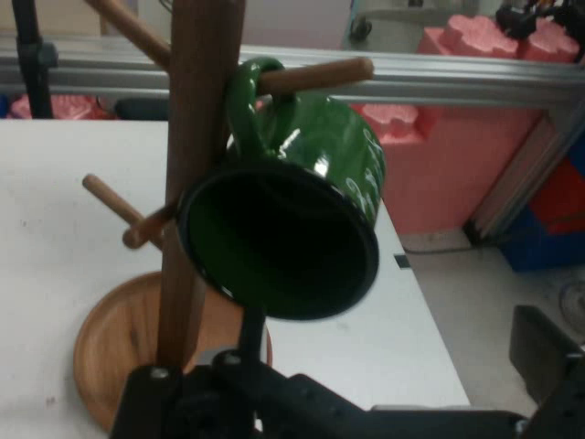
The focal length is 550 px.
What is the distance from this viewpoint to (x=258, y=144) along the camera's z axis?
23.1cm

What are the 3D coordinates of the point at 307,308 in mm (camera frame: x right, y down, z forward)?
(7, 43, 267)

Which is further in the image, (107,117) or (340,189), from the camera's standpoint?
(107,117)

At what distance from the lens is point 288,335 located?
0.488 metres

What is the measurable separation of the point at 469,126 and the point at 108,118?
713 millimetres

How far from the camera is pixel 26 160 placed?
559mm

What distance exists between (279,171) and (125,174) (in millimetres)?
394

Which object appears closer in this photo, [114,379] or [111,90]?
[114,379]

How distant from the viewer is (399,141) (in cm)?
114.6

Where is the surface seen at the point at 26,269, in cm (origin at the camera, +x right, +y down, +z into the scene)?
(-22.9, 4.3, 48.0)

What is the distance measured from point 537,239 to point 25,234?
117.3cm

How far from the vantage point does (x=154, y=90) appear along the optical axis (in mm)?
842

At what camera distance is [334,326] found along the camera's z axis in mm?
503

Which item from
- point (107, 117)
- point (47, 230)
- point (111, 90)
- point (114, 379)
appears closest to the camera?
point (114, 379)

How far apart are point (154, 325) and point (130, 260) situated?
81 mm

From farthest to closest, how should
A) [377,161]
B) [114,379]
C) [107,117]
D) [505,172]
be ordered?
[505,172] > [107,117] > [114,379] > [377,161]

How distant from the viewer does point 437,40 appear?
3.654 ft

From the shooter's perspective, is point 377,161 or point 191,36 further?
point 377,161

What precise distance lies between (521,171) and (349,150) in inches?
44.80

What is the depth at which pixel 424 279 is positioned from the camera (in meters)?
1.358

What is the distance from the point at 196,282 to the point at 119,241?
0.664 ft

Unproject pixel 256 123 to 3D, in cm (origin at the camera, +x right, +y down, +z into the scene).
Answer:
(-1.5, -4.0, 22.7)

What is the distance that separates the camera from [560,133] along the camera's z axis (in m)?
1.153
